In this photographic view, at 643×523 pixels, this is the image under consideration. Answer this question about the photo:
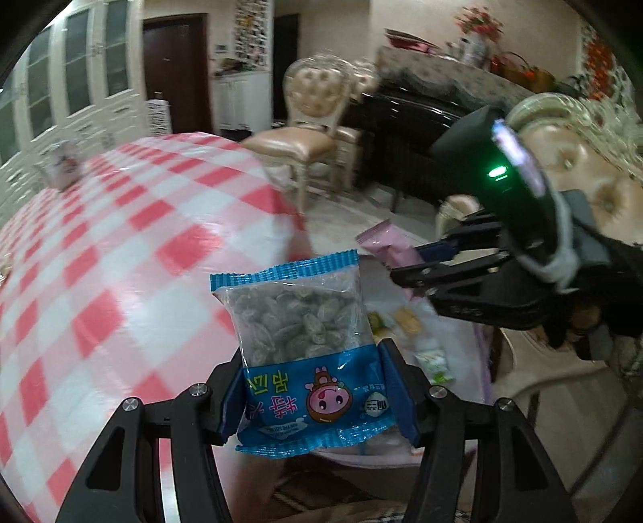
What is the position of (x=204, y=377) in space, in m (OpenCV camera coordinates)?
(-0.069, 0.062, 0.131)

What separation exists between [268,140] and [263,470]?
1.564 m

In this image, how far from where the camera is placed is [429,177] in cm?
161.0

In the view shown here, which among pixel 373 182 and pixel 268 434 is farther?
pixel 373 182

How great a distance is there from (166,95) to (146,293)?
3509mm

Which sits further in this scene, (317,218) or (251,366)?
(317,218)

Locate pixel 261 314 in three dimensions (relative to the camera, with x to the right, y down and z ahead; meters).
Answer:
(-0.024, 0.016, 0.103)

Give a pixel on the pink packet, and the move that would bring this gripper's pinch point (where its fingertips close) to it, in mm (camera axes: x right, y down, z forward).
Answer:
[385, 245], offset (52, -58, 50)

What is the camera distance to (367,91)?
1.428 meters

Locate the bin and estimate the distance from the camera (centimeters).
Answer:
[480, 362], 29.9 centimeters

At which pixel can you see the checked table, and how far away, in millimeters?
(120, 241), 220 millimeters

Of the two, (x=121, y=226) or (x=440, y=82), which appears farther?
(x=440, y=82)

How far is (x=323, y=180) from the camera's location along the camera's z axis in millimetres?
1946

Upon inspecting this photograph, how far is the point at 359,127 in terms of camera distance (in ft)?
5.226

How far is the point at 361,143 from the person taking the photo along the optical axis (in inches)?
65.05

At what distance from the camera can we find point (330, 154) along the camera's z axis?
147.1 cm

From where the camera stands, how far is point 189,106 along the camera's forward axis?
8.097 feet

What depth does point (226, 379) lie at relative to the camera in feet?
0.263

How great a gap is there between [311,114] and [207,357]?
179.4cm

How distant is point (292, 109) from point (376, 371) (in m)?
1.908
